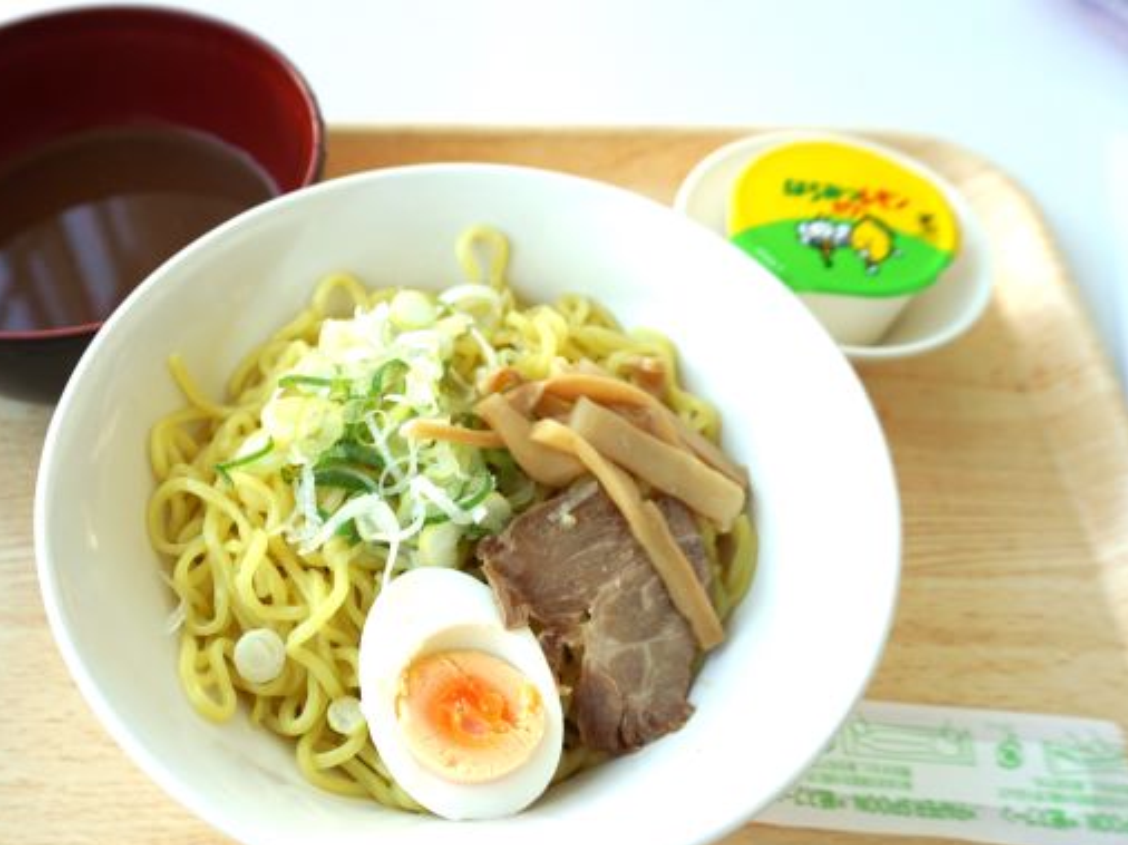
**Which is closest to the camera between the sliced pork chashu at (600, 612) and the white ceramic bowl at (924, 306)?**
For the sliced pork chashu at (600, 612) versus the white ceramic bowl at (924, 306), closer to the camera is the sliced pork chashu.

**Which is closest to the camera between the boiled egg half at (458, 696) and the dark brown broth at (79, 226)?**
For the boiled egg half at (458, 696) versus the dark brown broth at (79, 226), closer to the camera is the boiled egg half.

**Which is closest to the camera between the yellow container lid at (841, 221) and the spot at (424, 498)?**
For the yellow container lid at (841, 221) versus the spot at (424, 498), closer to the camera is the spot at (424, 498).

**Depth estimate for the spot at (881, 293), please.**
From the viewpoint of this photo, the spot at (881, 293) is 40.0 cm away.

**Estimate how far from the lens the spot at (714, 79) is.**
The distance between the lens and the spot at (714, 79) is 51.0 cm.

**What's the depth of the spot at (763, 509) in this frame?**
The depth of the spot at (763, 509) is 34.1 cm.

